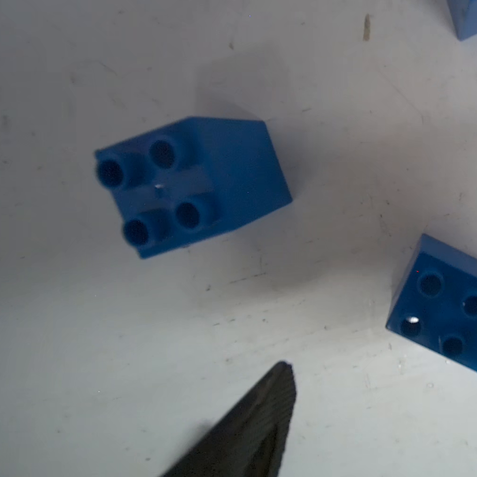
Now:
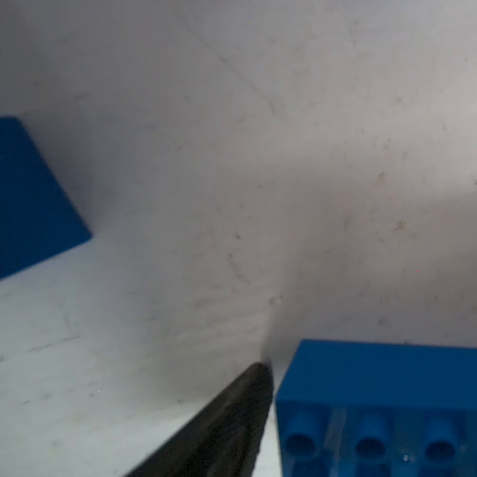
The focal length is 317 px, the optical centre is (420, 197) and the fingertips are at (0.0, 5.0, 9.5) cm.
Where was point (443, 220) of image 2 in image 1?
out of view
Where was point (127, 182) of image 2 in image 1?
[323, 164]
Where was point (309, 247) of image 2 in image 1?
[434, 212]
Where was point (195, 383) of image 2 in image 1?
[339, 313]
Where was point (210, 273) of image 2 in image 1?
[365, 228]
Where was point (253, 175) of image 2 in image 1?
[404, 161]
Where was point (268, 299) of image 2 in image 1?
[401, 249]
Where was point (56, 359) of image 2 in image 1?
[246, 290]
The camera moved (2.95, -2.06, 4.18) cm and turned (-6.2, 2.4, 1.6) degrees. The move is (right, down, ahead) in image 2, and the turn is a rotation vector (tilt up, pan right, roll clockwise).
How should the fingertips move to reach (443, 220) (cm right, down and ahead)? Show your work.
Same point in image 1: out of view, so can't triangulate
Depth by eye ≈ 8.2 cm
Right of the camera = (x − centre x) × depth / focal length = (443 − 420) × 8.2 / 317 = 0.6 cm
Down from the camera = (y − centre y) × depth / focal length = (220 − 197) × 8.2 / 317 = 0.6 cm
From the fingertips = (right, down, depth) − fingertips = (0.6, 0.6, 8.2) − (0.0, 5.0, 9.5) = (0.6, -4.4, -1.3) cm
Would closing now pinch that exact spot? no
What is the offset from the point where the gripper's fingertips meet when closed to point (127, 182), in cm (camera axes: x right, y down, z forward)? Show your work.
Same point in image 1: (323, 164)
Lens distortion: small
Corrected for the turn = (323, 164) rotated by (6.2, -2.4, -1.6) degrees = (305, 131)
Parallax in x = 305 − 127 = 178 px
Pixels from centre = 305 − 420 = -115 px
Depth = (focal length × move right − pixels from centre × move ahead) / parallax = (317 × 2.95 − (-115) × 4.18) / 178 = (935.15 − (-480.7)) / 178 = 1415.85 / 178 = 8.0 cm
Right of the camera = (x − centre x) × depth / focal length = (127 − 420) × 8.0 / 317 = -7.4 cm
Down from the camera = (y − centre y) × depth / focal length = (182 − 197) × 8.0 / 317 = -0.4 cm
From the fingertips = (right, down, depth) − fingertips = (-7.4, -0.4, 8.0) − (0.0, 5.0, 9.5) = (-7.4, -5.4, -1.5) cm
Would closing now pinch that exact spot? no
